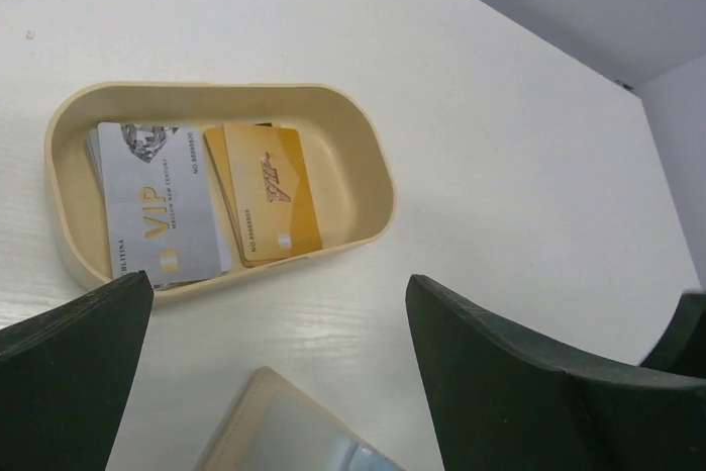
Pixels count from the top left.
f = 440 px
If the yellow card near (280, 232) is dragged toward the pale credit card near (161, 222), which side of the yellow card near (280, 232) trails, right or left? right
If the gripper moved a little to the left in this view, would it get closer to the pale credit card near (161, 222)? yes
